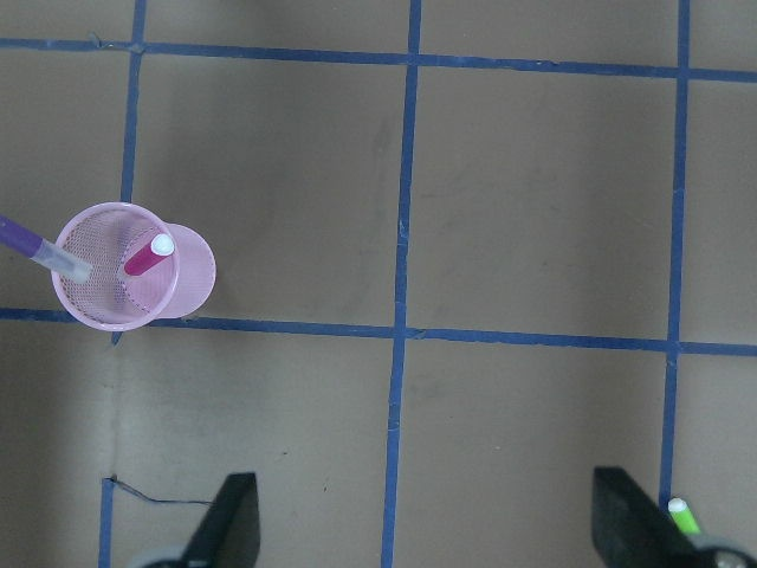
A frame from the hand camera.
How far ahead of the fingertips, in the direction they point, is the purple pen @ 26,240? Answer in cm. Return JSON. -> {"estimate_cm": 17.1}
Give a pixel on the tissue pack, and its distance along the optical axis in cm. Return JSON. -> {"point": null, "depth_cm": null}
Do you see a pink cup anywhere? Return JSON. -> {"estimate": true}
